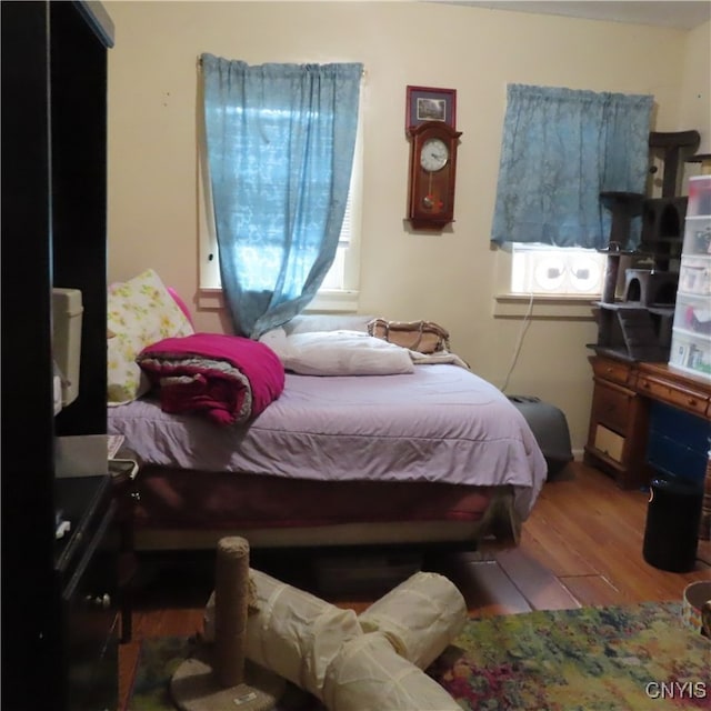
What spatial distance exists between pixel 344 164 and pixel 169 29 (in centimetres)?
104

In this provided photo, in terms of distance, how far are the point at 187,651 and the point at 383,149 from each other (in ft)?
8.27

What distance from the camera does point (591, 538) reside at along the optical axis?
3.02 metres

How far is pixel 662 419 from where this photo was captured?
11.3ft

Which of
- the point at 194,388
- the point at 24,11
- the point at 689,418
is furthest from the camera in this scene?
the point at 689,418

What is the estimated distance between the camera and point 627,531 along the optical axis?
3.09 meters

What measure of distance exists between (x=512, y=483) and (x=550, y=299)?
5.77 feet

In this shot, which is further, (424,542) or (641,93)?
(641,93)

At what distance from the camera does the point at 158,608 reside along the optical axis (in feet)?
7.70

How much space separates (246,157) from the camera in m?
3.32

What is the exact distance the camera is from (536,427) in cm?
353

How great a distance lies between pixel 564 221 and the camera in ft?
12.1

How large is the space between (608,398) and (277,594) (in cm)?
243

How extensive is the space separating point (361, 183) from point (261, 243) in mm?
620

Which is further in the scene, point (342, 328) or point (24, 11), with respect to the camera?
point (342, 328)

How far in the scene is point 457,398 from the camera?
8.32ft

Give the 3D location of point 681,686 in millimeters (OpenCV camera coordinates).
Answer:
(956, 969, 2020)

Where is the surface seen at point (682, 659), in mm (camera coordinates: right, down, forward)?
(1018, 945, 2143)

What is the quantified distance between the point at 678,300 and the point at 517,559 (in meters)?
1.56

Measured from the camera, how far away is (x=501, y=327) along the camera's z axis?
384cm

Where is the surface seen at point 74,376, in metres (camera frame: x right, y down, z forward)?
(-0.57, 0.04, 1.40)

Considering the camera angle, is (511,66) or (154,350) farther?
(511,66)

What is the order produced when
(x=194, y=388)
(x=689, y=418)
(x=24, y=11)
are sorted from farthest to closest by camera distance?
(x=689, y=418) > (x=194, y=388) > (x=24, y=11)
